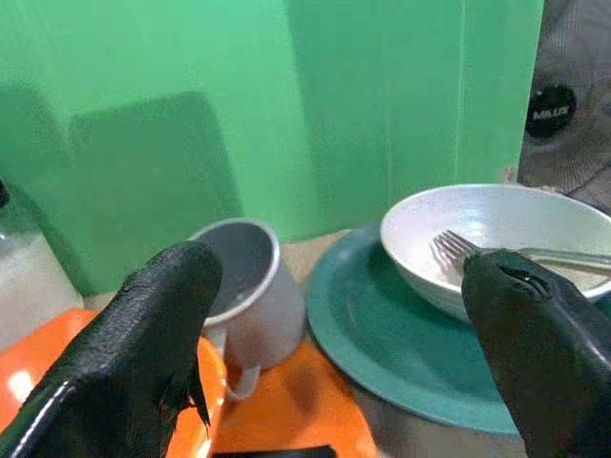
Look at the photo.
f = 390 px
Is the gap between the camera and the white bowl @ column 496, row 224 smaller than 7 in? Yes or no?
no

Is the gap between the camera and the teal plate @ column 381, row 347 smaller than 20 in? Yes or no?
yes

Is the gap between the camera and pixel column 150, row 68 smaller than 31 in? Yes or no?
yes

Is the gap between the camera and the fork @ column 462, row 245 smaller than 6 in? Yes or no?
no

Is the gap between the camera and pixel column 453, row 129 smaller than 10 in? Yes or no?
no

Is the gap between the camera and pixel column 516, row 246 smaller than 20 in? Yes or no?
yes

